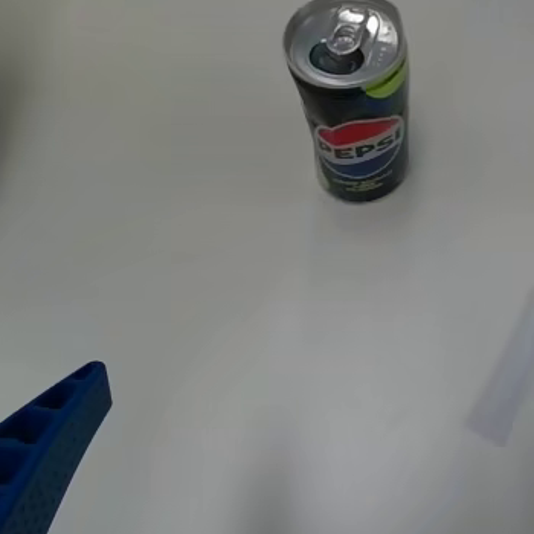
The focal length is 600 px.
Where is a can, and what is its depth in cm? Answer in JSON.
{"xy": [350, 69], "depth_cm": 24.6}
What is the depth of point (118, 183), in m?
0.35
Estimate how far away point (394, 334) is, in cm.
29.2
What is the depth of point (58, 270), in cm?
32.8
